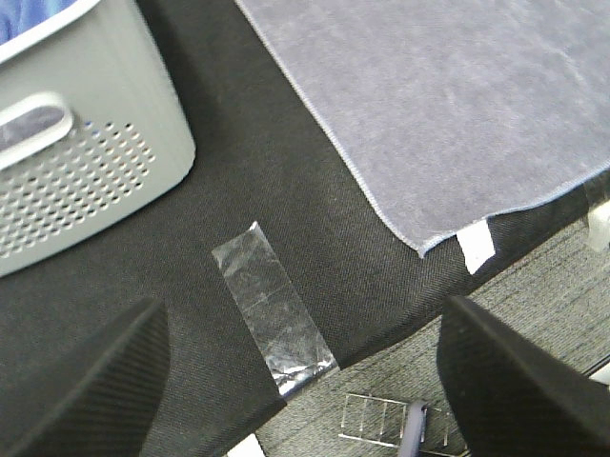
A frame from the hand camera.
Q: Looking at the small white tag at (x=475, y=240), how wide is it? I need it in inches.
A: 1.0 inches wide.
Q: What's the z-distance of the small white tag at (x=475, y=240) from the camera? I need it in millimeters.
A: Around 366 millimeters.
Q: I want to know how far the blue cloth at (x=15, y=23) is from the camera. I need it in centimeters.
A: 44.1 centimeters.
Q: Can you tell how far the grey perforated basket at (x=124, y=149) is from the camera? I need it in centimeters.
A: I'd estimate 34.5 centimeters.
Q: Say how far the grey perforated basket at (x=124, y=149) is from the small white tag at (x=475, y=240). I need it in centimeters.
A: Close to 27.3 centimeters.
